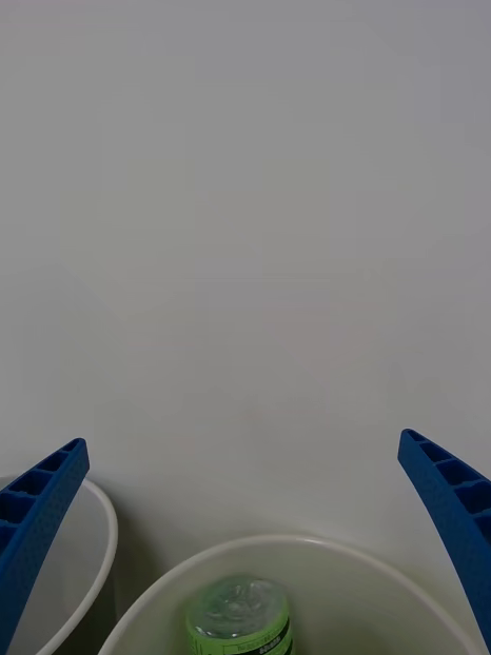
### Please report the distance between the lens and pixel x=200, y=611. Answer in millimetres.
Approx. 263 mm.

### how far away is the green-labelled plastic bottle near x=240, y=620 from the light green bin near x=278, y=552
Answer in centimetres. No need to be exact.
Approx. 5 cm.

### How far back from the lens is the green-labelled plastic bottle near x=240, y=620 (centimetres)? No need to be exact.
Approx. 26 cm.

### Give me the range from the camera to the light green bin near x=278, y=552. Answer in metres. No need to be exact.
Approx. 0.29 m.

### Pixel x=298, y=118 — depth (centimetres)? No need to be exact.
Approx. 23 cm.

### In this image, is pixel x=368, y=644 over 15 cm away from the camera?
Yes.

